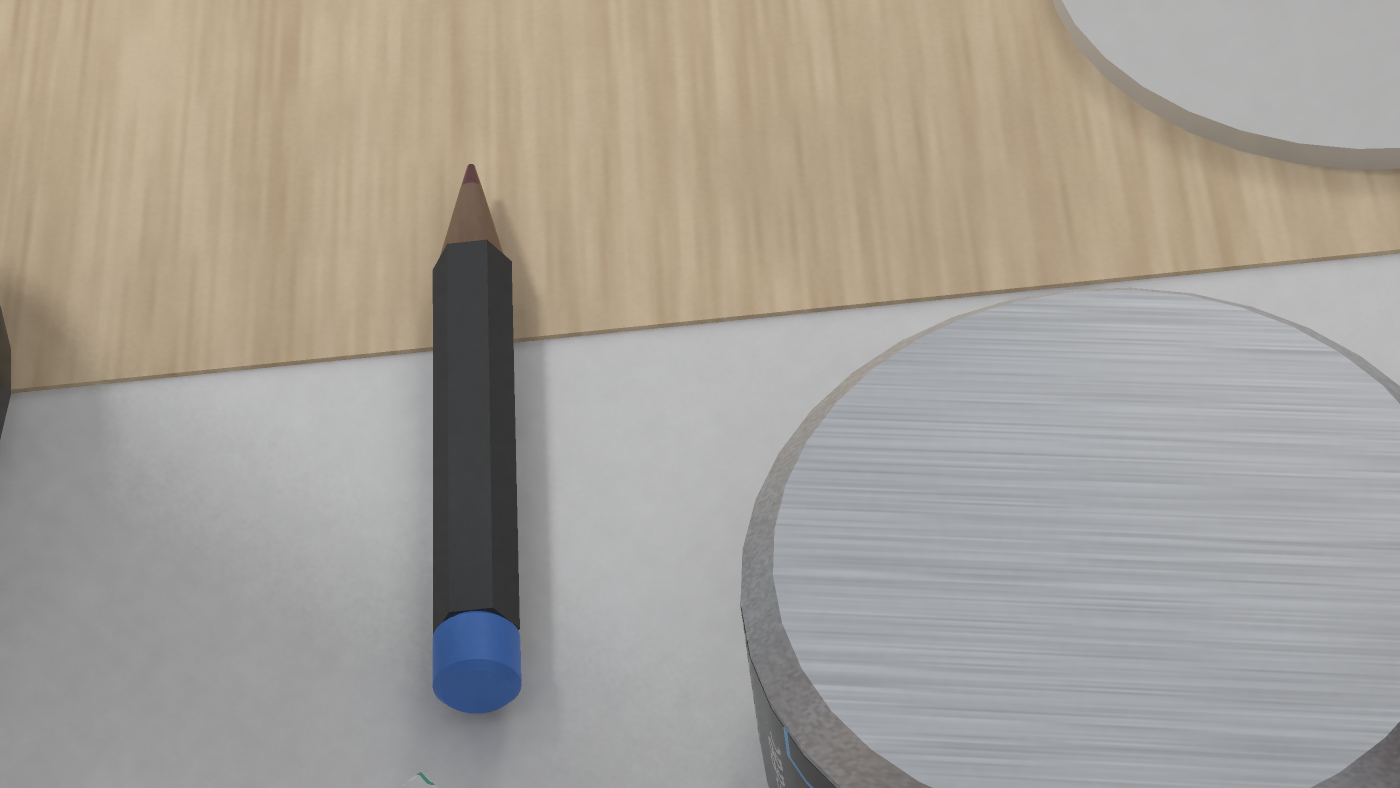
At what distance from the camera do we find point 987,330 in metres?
0.394

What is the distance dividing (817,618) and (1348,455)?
0.064 m

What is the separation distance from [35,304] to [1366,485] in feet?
0.622

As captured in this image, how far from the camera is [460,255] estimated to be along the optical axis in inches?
17.48

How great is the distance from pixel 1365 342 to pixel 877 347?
64 mm

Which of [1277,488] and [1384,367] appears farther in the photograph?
[1384,367]

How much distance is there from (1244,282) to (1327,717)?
0.102m

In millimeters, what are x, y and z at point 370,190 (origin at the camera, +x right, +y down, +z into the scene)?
(-47, -29, 468)

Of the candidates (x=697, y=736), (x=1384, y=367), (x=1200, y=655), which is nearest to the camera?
(x=1200, y=655)

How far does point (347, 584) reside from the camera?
16.65 inches

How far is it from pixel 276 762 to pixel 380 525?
38 mm

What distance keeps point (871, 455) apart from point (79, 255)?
137 millimetres

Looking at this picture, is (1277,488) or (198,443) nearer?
(1277,488)

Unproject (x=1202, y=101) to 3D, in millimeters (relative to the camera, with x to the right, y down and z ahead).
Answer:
(69, -40, 458)

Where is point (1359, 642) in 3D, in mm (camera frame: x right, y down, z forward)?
(71, 27, 359)

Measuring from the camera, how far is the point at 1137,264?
1.460 ft

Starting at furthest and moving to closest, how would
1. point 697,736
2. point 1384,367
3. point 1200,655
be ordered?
1. point 1384,367
2. point 697,736
3. point 1200,655

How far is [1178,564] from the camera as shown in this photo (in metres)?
0.369

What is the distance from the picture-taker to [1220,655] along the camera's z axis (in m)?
0.360

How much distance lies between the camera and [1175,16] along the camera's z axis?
1.542 ft

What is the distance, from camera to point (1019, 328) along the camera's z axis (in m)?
0.394

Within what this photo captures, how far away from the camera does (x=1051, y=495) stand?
0.377 m
